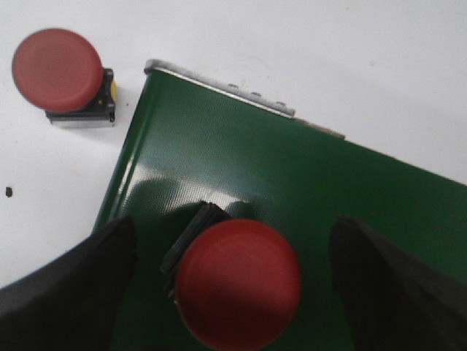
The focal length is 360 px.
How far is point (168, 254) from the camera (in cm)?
16.4
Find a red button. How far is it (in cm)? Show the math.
Position in the image: (57, 69)
Edge pixels: (57, 28), (57, 111)
Size in the image = 111 - 28 = 83 px
Real size ≈ 3.8 cm
Depth = focal length · real size / size in the image = 360 · 3.8 / 83 = 16.5 cm
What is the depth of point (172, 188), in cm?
17.5
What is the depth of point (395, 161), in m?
0.201
